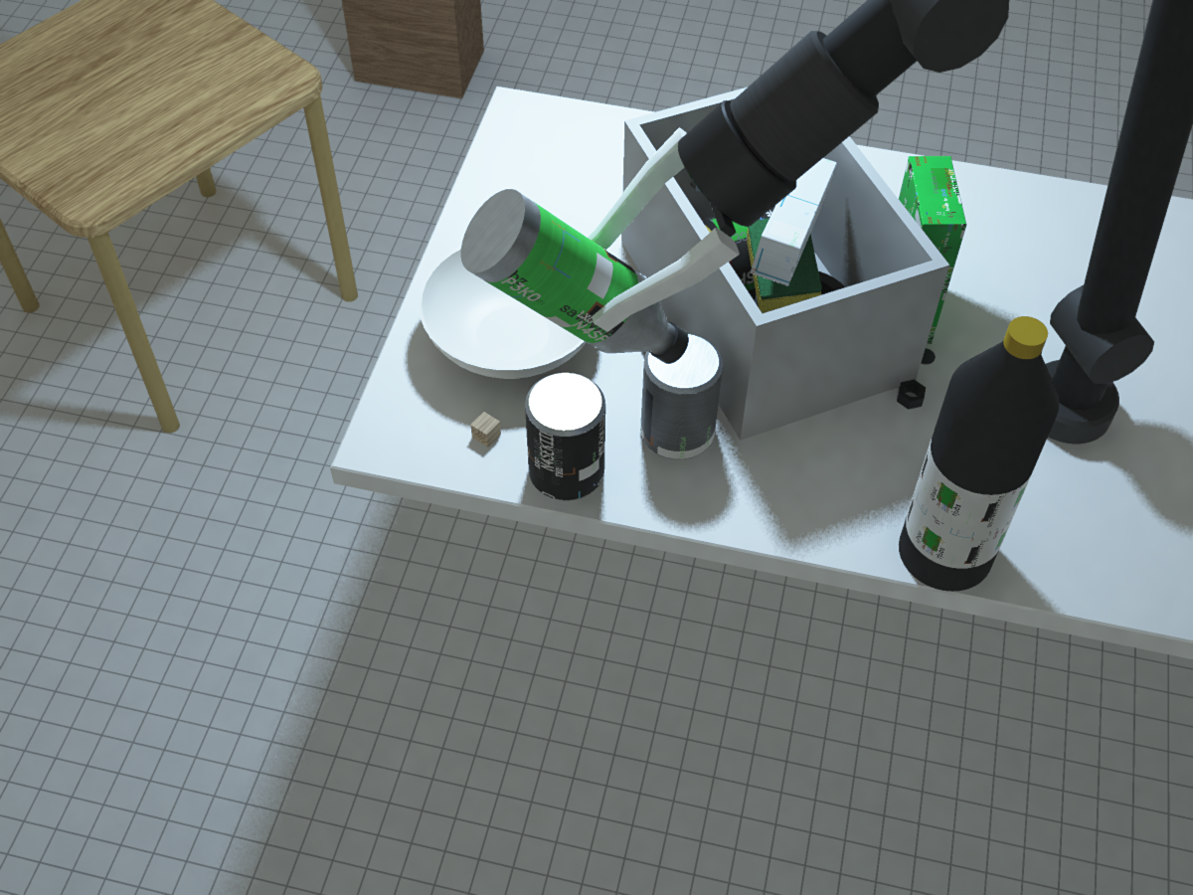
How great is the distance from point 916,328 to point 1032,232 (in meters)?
0.299

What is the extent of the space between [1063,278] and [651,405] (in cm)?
51.8

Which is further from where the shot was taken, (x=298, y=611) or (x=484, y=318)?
(x=298, y=611)

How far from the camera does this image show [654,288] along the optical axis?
97.8 centimetres

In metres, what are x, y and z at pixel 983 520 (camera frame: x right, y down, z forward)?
(0.331, 0.062, 1.212)

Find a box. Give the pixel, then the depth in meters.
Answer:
(792, 225), 1.320 meters

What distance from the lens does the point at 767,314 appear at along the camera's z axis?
128.1 cm

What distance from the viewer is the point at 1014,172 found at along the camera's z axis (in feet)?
5.395

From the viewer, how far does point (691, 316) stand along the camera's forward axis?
1431mm

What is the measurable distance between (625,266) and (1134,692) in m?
1.287

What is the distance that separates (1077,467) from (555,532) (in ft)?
3.028

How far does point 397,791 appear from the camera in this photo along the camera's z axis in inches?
74.36

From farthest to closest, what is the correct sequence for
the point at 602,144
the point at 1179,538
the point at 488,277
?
the point at 602,144 > the point at 1179,538 > the point at 488,277

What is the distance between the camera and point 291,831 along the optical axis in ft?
6.083

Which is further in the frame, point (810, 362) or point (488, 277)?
point (810, 362)

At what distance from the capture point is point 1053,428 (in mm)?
1396

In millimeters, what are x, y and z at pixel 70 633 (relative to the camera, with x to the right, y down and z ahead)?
(-752, 266, 2028)

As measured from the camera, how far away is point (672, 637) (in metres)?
2.030
